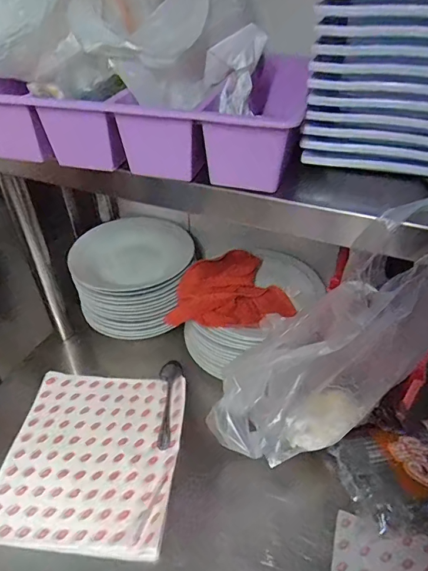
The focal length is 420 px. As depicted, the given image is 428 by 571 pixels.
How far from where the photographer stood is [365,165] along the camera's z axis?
0.449m

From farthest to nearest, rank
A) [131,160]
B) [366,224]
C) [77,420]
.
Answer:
[77,420], [131,160], [366,224]

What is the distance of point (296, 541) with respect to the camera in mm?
559

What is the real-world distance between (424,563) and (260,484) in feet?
0.730

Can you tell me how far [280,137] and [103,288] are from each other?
1.562 ft

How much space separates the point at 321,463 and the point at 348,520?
0.273 ft

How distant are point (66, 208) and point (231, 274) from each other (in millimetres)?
360

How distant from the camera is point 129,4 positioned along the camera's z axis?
48.1 centimetres

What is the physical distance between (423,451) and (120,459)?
434mm

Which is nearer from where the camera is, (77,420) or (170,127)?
(170,127)

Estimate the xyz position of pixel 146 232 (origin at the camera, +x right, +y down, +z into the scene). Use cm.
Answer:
(-13.9, -10.9, 87.2)

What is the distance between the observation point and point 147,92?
44.3cm

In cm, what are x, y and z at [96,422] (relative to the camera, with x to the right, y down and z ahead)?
(-19.2, 22.3, 68.8)

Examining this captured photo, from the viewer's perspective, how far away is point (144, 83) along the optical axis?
438 mm

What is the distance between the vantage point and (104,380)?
0.748 m

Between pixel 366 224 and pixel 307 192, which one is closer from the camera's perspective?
pixel 366 224

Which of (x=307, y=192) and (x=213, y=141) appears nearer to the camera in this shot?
(x=213, y=141)

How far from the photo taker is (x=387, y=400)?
0.602 metres

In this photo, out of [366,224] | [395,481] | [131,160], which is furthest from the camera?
[395,481]

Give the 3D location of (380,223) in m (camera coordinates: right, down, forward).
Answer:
(0.161, -0.060, 0.408)

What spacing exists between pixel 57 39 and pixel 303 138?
319mm

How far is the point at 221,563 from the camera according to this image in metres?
0.540

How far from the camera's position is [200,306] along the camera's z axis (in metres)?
0.647
